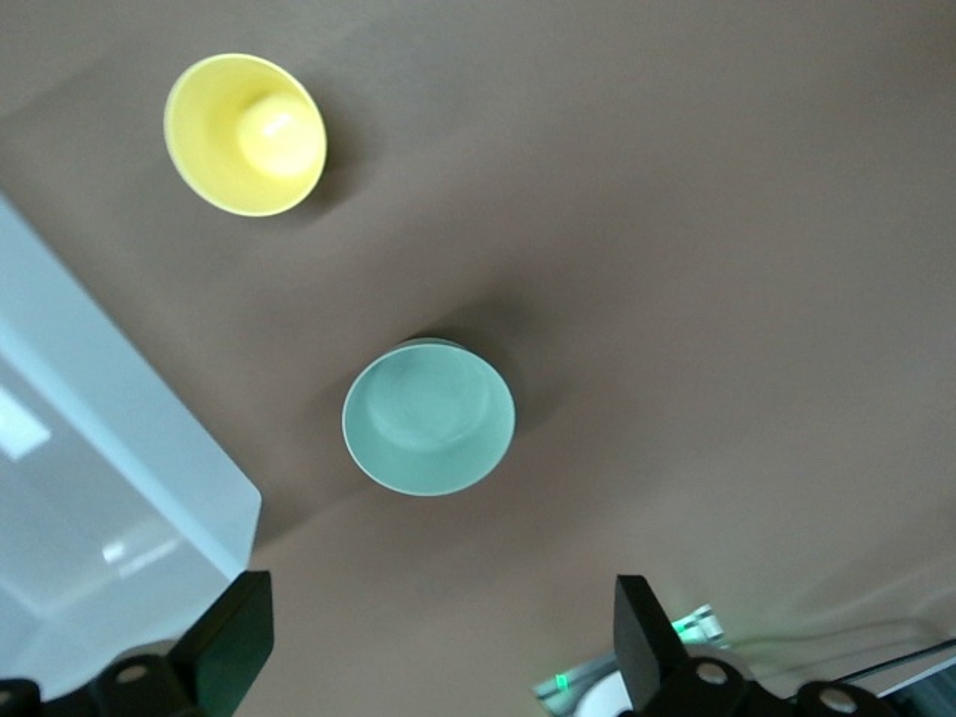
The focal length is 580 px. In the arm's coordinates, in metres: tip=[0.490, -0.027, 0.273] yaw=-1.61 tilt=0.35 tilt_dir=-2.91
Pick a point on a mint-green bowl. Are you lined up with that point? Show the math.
Mint-green bowl: at (429, 411)
Spot straight below the gripper: (428, 294)
Error right in the image ≈ -0.005 m
Error up in the image ≈ -0.095 m
Image right, in the arm's axes = (cos(yaw), sin(yaw)) = (cos(-1.61), sin(-1.61)) = (-0.039, -0.999)
Image up, in the arm's axes = (-sin(yaw), cos(yaw)) = (0.999, -0.039)
Move = error right × image right + error up × image up = -0.005 × (-0.039, -0.999) + (-0.095) × (0.999, -0.039) = (-0.095, 0.009) m
New position = tip + move = (0.490, -0.027) + (-0.095, 0.009) = (0.395, -0.018) m
Distance to move = √((-0.095)² + 0.009²) = 0.095 m
Lined up (within 0.02 m)? 0.095 ≥ 0.02, so no
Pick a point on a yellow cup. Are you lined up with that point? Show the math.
Yellow cup: at (244, 127)
Spot straight below the gripper: (428, 294)
Error right in the image ≈ -0.107 m
Error up in the image ≈ 0.115 m
Image right, in the arm's axes = (cos(yaw), sin(yaw)) = (cos(-1.61), sin(-1.61)) = (-0.039, -0.999)
Image up, in the arm's axes = (-sin(yaw), cos(yaw)) = (0.999, -0.039)
Move = error right × image right + error up × image up = -0.107 × (-0.039, -0.999) + 0.115 × (0.999, -0.039) = (0.119, 0.102) m
New position = tip + move = (0.490, -0.027) + (0.119, 0.102) = (0.609, 0.075) m
Distance to move = √(0.119² + 0.102²) = 0.157 m
Lined up (within 0.02 m)? 0.157 ≥ 0.02, so no
